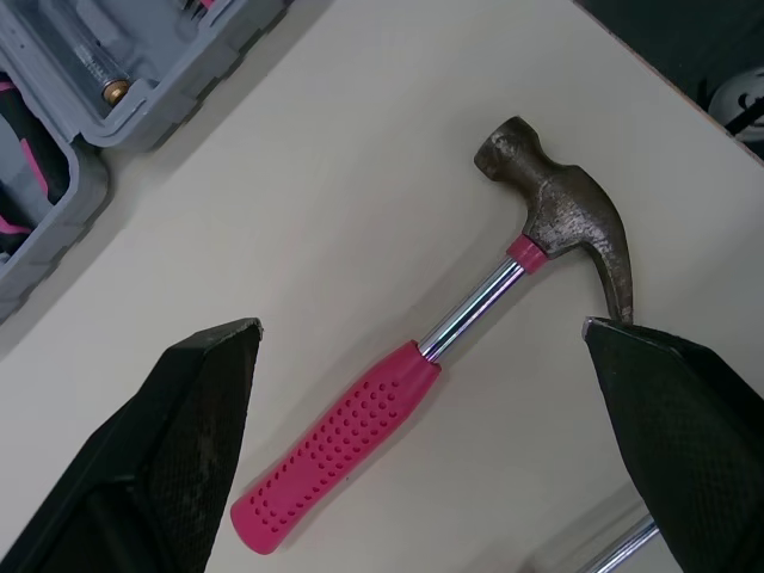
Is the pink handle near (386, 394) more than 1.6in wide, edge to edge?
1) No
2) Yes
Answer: 1
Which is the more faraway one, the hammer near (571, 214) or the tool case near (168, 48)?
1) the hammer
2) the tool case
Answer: 2
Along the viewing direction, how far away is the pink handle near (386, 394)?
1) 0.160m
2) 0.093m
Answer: 1
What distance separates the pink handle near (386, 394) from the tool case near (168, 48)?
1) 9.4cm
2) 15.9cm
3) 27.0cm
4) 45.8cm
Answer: 2
